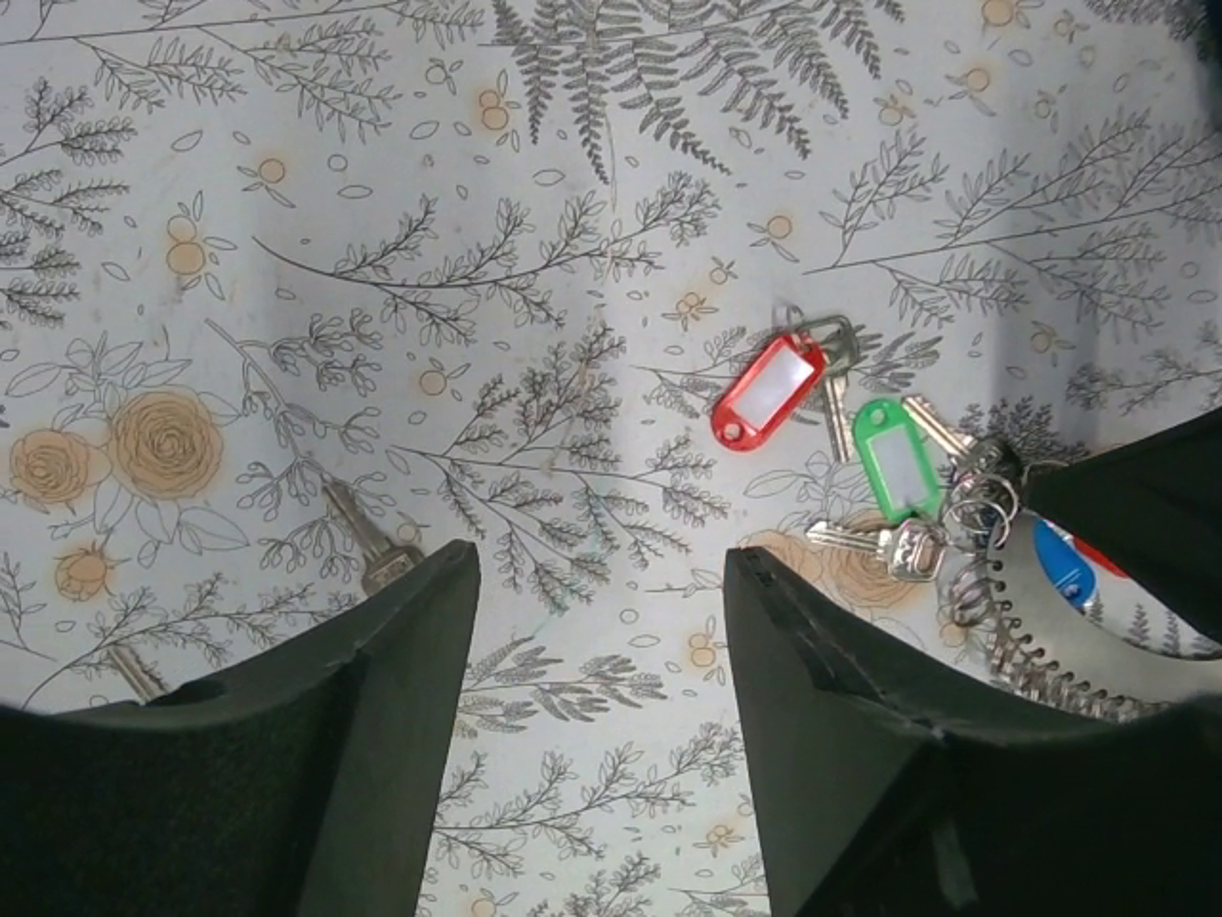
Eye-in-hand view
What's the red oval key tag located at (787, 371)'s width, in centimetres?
about 2.1 cm
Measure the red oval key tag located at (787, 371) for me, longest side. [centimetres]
about 4.9 cm
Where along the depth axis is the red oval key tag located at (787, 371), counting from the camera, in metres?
about 0.266 m
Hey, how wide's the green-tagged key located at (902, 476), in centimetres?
about 2.3 cm
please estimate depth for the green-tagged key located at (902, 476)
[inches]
about 10.8 in
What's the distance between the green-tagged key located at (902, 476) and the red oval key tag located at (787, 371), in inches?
about 2.3 in
